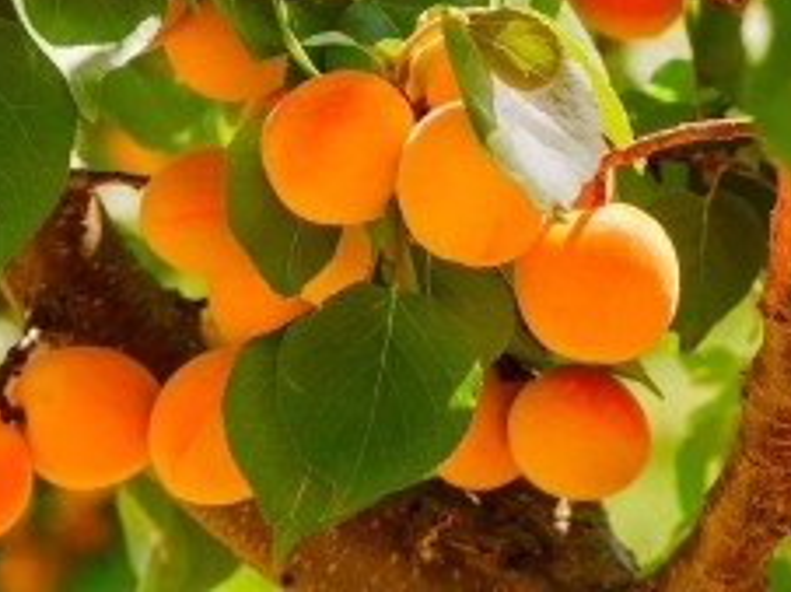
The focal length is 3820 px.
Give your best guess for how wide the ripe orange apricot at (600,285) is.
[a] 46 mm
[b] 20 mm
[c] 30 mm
[a] 46 mm
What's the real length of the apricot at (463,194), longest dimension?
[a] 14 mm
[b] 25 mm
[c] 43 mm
[c] 43 mm
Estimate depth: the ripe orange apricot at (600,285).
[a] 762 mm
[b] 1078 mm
[b] 1078 mm
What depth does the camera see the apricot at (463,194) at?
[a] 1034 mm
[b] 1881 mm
[a] 1034 mm
